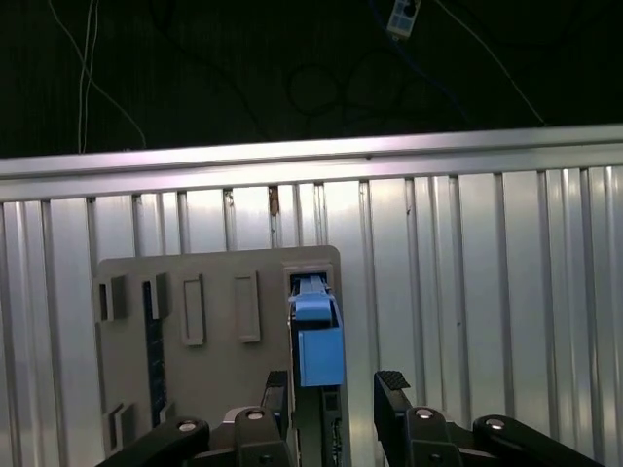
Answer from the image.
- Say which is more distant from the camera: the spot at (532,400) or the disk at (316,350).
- the spot at (532,400)
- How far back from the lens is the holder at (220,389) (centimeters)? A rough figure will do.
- approx. 33 centimeters
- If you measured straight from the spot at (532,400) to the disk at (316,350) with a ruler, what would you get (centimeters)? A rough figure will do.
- approx. 28 centimeters
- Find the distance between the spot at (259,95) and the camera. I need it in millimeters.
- approx. 1177 millimeters
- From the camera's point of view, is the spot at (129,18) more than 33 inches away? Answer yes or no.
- yes
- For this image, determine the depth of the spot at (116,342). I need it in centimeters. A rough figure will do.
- approx. 33 centimeters
